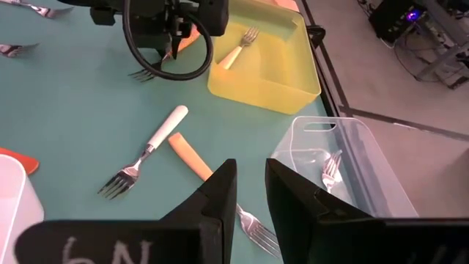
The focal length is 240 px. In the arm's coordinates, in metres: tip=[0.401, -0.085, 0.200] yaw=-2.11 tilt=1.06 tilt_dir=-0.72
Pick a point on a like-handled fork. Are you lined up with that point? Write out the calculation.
Like-handled fork: pixel (238, 47)
Where the gripper would land, going straight down: (186, 256)
Error right in the picture ≈ 0.052 m
Error up in the picture ≈ 0.371 m
Picture right, in the arm's axes = (cos(yaw), sin(yaw)) = (cos(-2.11), sin(-2.11)) = (-0.513, -0.858)
Picture up, in the arm's axes = (-sin(yaw), cos(yaw)) = (0.858, -0.513)
Move = error right × picture right + error up × picture up = 0.052 × (-0.513, -0.858) + 0.371 × (0.858, -0.513) = (0.292, -0.235) m
Target = tip + move = (0.401, -0.085) + (0.292, -0.235) = (0.693, -0.320) m
Distance to move = √(0.292² + (-0.235)²) = 0.375 m
Lined up (within 0.02 m)? 0.375 ≥ 0.02, so no
